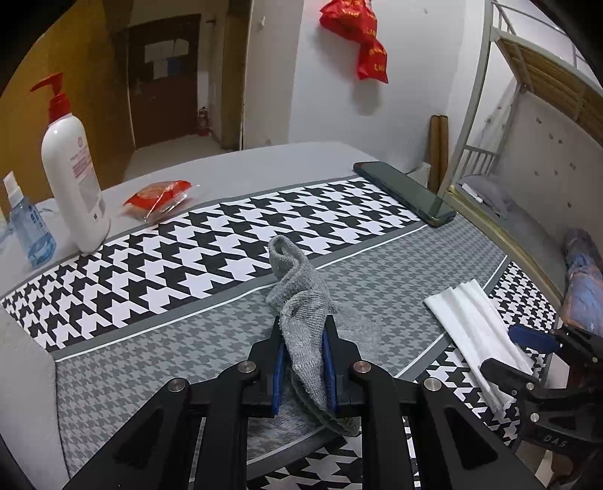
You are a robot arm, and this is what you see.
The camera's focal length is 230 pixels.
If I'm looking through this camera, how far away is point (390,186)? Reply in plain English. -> Point (390,186) is at a depth of 295 millimetres.
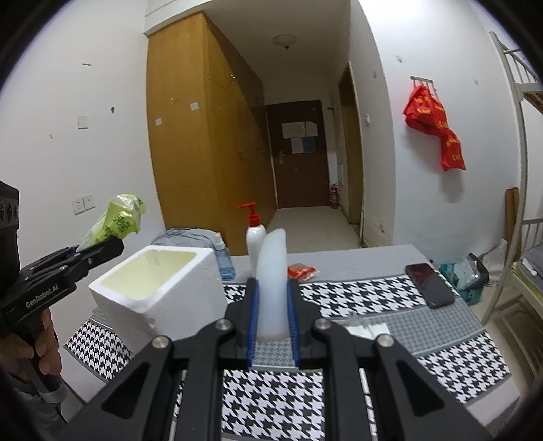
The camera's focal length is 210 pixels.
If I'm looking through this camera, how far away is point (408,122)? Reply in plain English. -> Point (408,122) is at a depth of 968 millimetres.
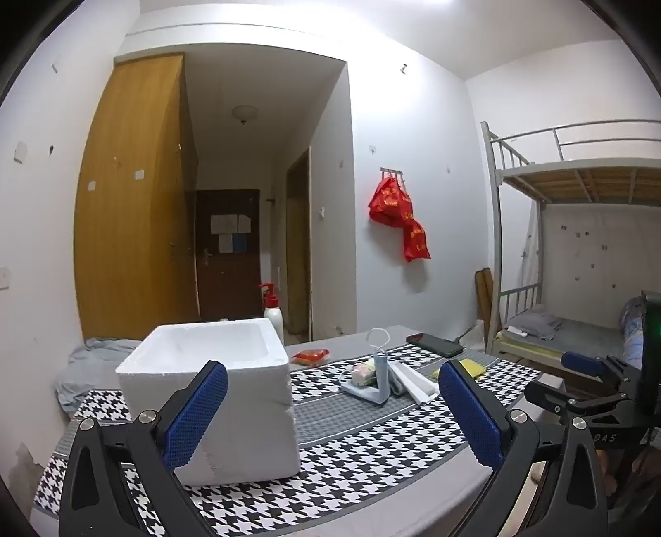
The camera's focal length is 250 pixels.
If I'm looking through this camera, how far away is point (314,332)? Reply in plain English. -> Point (314,332) is at a depth of 2419 millimetres.
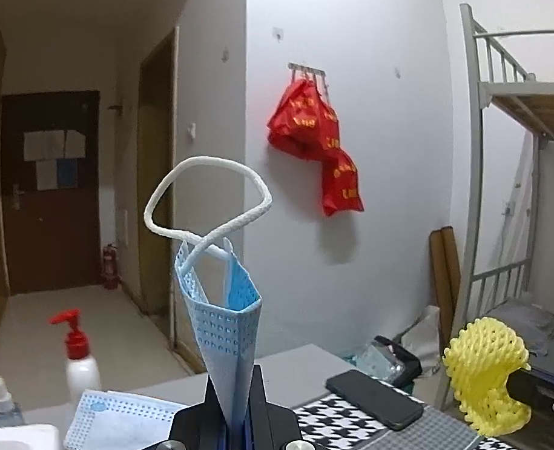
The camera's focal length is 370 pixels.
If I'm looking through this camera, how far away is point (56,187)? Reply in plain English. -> Point (56,187) is at a depth of 3244 millimetres.
